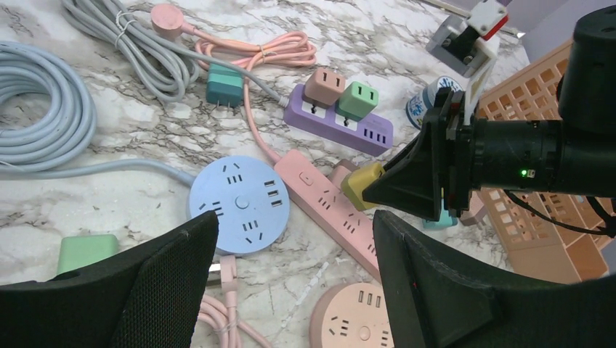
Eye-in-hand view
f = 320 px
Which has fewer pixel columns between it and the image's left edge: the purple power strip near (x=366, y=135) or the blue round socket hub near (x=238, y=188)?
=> The blue round socket hub.
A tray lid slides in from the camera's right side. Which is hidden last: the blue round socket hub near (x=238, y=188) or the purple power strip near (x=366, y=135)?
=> The blue round socket hub.
